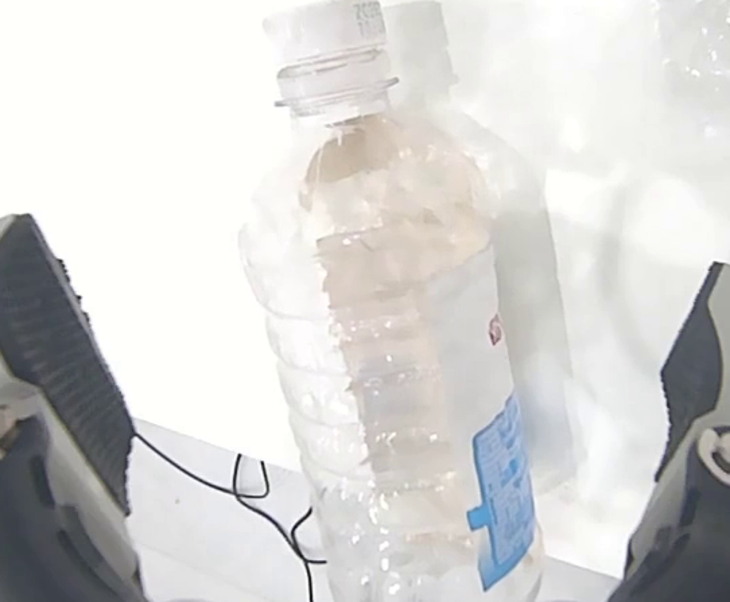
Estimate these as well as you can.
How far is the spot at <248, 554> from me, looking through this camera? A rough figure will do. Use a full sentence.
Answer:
Measured from the camera, the spot at <248, 554> is 1.4 metres away.
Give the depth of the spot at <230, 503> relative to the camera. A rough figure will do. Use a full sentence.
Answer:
The distance from the camera to the spot at <230, 503> comes out to 1.3 metres.
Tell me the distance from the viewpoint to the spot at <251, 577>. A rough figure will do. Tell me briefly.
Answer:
The depth at the spot at <251, 577> is 1.4 metres.
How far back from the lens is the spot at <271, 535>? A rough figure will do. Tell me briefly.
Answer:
The depth of the spot at <271, 535> is 1.3 metres.
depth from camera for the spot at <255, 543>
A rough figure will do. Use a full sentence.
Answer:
The photo places the spot at <255, 543> at a depth of 1.3 metres.
